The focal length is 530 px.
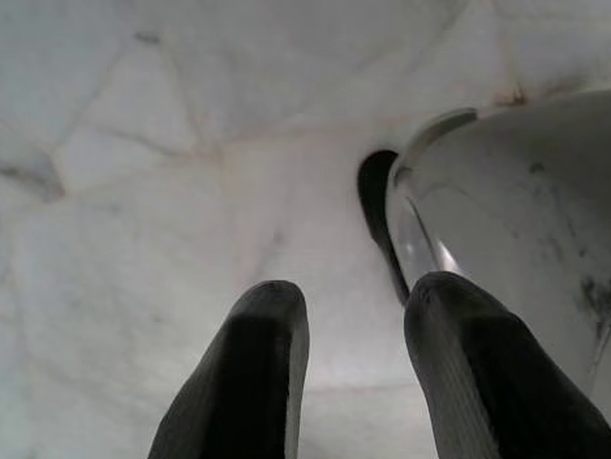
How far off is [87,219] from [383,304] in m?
0.401

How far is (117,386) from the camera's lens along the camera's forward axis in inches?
28.06

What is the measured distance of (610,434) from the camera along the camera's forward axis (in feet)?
0.199

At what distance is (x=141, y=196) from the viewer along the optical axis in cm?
68.9

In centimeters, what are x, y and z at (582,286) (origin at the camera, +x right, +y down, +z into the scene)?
(5.9, 1.2, 11.0)

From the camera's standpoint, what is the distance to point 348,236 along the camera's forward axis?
2.123 feet

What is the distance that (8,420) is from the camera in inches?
29.42

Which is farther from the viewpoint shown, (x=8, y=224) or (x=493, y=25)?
(x=8, y=224)

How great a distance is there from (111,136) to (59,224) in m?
0.140

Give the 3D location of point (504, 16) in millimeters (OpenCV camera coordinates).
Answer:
(229, -244, 611)

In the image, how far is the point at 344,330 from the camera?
2.148 feet

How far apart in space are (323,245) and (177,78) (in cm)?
27.5

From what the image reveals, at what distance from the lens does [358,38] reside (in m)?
0.633

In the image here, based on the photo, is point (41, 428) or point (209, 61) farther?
point (41, 428)

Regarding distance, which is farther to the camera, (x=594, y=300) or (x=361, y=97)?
(x=361, y=97)

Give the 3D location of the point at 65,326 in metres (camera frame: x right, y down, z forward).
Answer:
(-0.326, 0.133, 0.721)

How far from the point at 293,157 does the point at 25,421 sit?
0.534 m

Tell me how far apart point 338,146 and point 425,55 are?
145mm

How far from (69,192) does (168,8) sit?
267 mm

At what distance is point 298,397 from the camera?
7.5 cm

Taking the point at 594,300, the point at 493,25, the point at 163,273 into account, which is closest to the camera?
the point at 594,300

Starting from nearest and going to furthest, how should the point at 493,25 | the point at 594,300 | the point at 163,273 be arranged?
the point at 594,300
the point at 493,25
the point at 163,273

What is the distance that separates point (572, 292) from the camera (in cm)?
11.2
